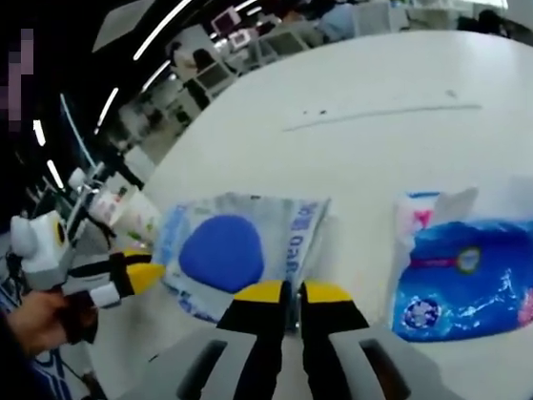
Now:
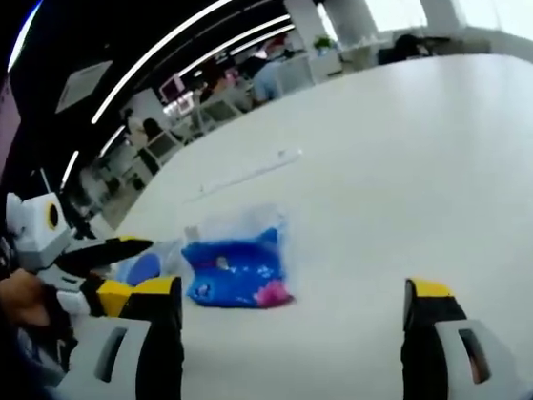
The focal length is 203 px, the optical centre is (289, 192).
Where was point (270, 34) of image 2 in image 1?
out of view
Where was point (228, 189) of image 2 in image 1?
[382, 118]
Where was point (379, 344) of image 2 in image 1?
out of view
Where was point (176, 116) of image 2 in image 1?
[230, 50]
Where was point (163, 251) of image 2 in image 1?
[275, 211]
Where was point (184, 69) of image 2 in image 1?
[237, 6]
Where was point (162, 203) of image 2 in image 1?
[238, 128]
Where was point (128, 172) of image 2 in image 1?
[172, 104]
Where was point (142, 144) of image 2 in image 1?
[190, 76]
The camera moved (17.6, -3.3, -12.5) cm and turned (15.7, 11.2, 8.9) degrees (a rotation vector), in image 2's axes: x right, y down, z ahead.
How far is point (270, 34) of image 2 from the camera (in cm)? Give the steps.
In image 1: out of view, so can't triangulate
Estimated depth ≈ 448.6 cm
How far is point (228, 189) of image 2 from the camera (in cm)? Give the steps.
In image 1: (382, 118)
Lens distortion: too large to triangulate
Estimated depth ≈ 37.9 cm
